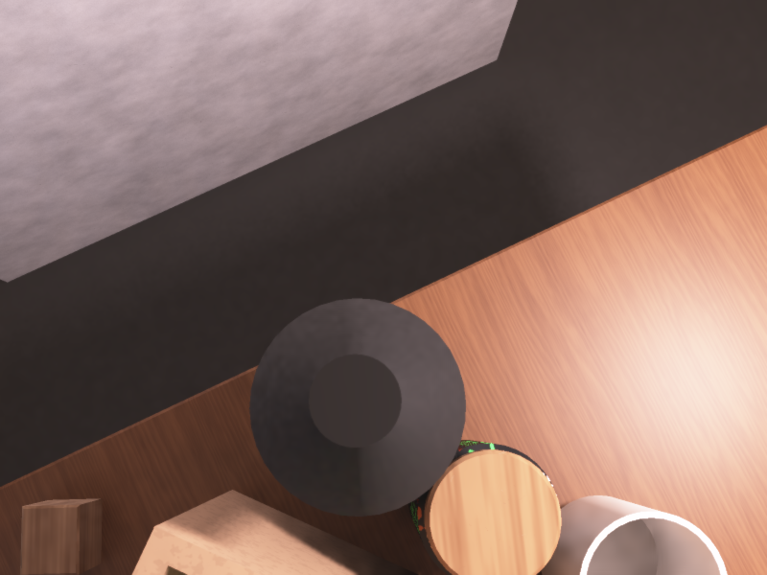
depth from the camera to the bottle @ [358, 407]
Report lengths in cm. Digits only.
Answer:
30.0
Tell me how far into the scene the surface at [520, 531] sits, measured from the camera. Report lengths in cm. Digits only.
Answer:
45.2
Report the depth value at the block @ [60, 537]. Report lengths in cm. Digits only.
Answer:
54.6
